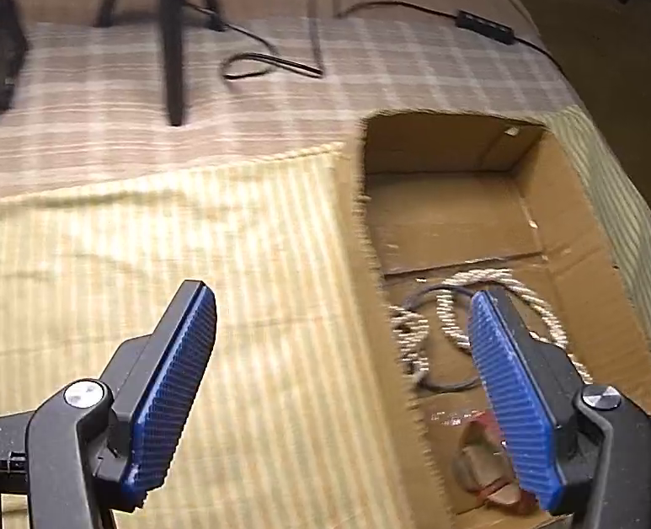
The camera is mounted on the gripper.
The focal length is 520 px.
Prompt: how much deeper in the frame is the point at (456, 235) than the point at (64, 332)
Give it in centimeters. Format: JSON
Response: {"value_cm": 9.1}

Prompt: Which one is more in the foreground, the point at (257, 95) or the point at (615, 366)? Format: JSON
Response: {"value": "point at (615, 366)"}

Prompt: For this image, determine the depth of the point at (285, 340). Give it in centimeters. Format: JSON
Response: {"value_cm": 30.6}

